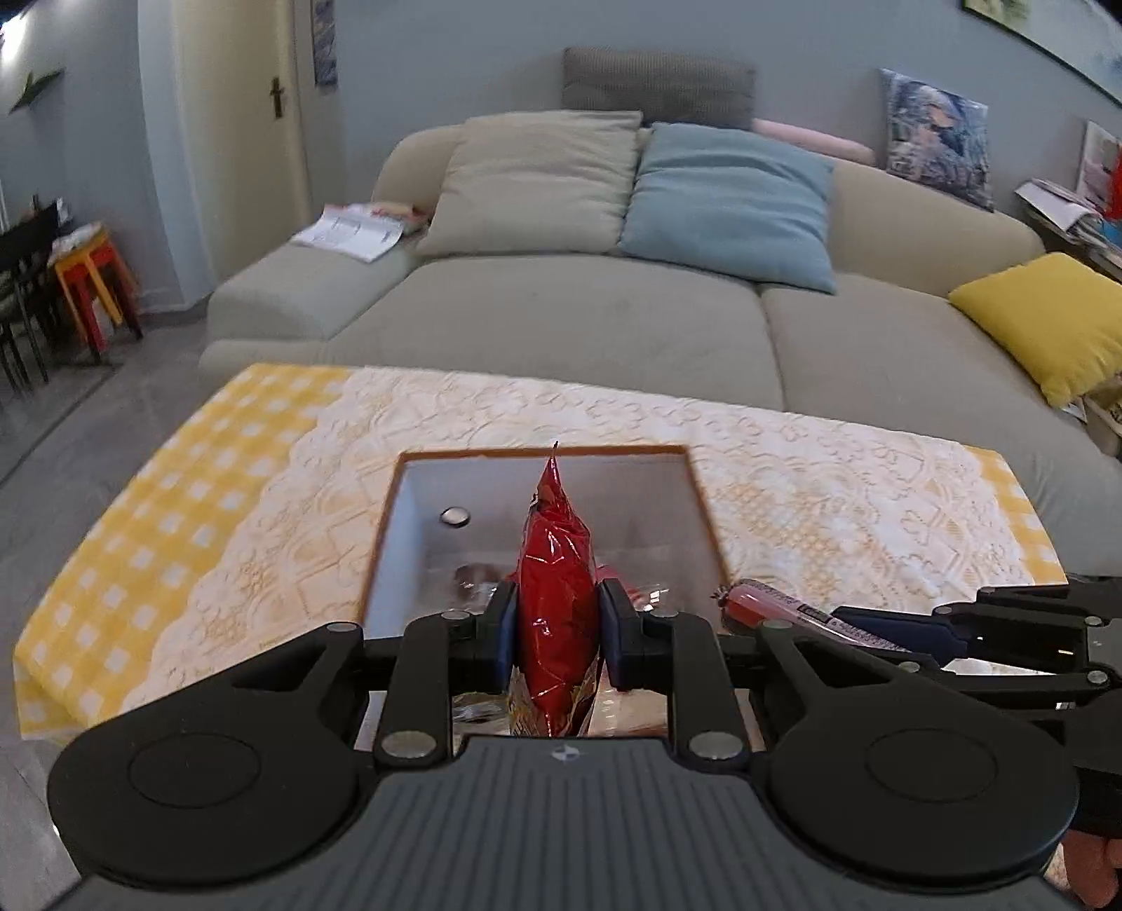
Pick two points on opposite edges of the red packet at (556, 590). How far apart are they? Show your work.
True span ≈ 2.0 cm
Edge pixels: (517, 589), (597, 592)
Apparent span = √((597 - 517)² + (592 - 589)²) = 80 px
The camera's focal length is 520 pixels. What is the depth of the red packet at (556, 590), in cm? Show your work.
Depth = focal length × true span / apparent span = 520 × 2.0 / 80 = 13.0 cm
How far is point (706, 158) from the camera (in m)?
0.92
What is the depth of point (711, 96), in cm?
98.3
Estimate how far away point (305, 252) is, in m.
0.88
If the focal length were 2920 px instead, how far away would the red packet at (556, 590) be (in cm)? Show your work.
Depth = focal length × true span / apparent span = 2920 × 2.0 / 80 = 73.0 cm
